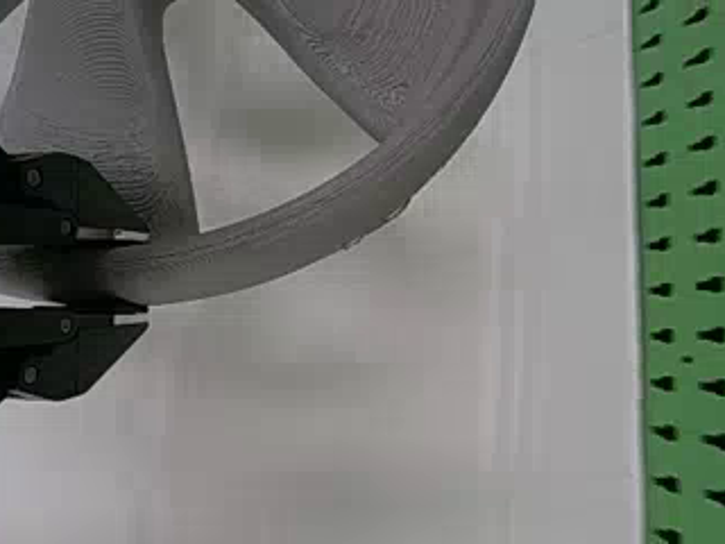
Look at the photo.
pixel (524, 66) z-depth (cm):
53
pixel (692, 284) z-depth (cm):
52
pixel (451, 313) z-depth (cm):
45
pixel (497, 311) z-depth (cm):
47
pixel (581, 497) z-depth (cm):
48
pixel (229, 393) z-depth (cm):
35
